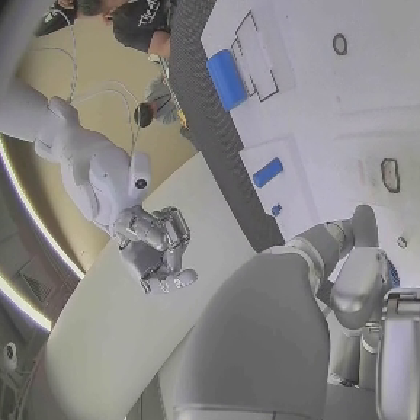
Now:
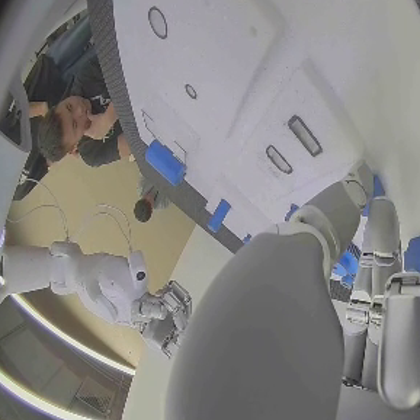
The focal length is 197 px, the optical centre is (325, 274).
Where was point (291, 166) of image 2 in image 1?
[399, 189]
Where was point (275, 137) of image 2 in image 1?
[406, 159]
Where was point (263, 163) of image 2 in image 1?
[369, 165]
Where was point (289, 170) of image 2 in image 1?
[394, 190]
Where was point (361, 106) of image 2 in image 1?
out of view
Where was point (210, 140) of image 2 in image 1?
[310, 98]
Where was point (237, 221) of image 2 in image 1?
[276, 188]
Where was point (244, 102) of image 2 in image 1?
[398, 108]
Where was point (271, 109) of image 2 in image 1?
out of view
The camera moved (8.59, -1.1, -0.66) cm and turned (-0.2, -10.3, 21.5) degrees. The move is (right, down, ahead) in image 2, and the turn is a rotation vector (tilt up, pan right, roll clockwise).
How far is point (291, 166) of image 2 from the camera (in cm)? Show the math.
Match in image 1: (399, 189)
Lens distortion: too large to triangulate
Depth ≈ 14.1 cm
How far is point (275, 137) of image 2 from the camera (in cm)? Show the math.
Match in image 1: (406, 159)
Lens distortion: too large to triangulate
Depth ≈ 12.3 cm
